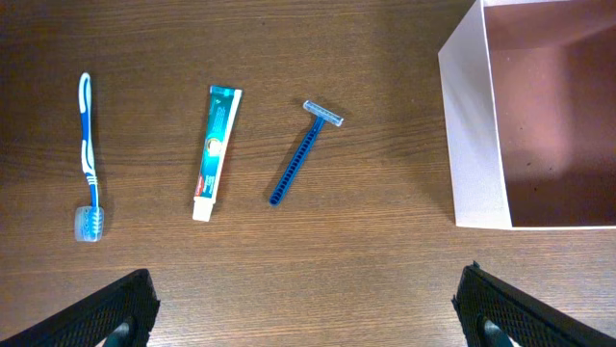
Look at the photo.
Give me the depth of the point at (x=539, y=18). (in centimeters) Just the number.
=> 28.5
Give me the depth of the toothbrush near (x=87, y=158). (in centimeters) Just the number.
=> 33.3
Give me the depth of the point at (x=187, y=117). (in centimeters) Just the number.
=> 34.7
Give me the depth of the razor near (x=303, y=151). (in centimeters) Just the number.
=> 32.7
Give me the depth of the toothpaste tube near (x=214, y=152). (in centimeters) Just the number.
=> 32.0
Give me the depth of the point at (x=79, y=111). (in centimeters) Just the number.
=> 35.4
